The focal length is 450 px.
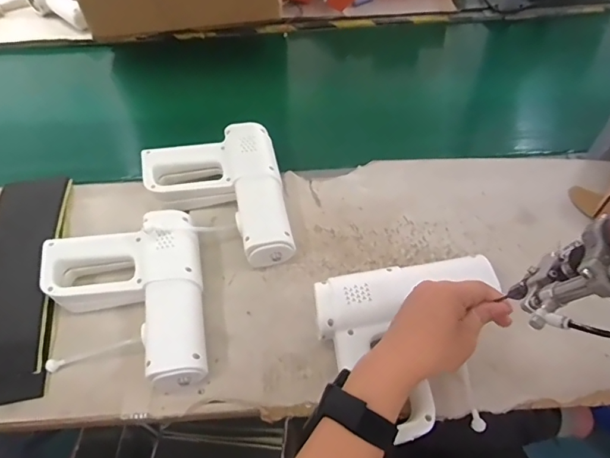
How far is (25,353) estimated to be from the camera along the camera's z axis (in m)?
0.544

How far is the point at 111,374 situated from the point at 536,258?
1.813ft

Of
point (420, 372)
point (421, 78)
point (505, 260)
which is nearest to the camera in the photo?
point (420, 372)

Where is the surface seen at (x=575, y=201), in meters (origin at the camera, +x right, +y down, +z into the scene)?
(0.383, -0.039, 0.636)

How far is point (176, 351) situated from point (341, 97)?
0.951 meters

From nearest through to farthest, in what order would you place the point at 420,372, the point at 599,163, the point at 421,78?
the point at 420,372
the point at 599,163
the point at 421,78

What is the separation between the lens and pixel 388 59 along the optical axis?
117.3 centimetres

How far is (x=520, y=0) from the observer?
0.936 m

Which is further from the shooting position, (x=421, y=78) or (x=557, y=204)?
(x=421, y=78)

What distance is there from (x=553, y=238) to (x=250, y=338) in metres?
0.420

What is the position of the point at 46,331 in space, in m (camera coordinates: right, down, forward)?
(-0.315, 0.125, 0.546)

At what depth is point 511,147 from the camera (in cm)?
135.2

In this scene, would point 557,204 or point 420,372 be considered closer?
point 420,372

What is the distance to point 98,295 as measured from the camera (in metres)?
0.539

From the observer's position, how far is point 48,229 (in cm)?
65.7

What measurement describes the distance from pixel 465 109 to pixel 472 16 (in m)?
0.360

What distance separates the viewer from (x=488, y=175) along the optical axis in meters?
0.665

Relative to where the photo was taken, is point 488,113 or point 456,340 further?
point 488,113

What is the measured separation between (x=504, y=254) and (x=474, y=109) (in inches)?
31.62

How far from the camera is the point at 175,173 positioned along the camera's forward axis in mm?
643

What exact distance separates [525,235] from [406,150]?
2.617 ft

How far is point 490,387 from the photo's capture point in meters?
0.499

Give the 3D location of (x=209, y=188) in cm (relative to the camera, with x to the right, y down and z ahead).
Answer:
(-13.2, -5.6, 62.1)
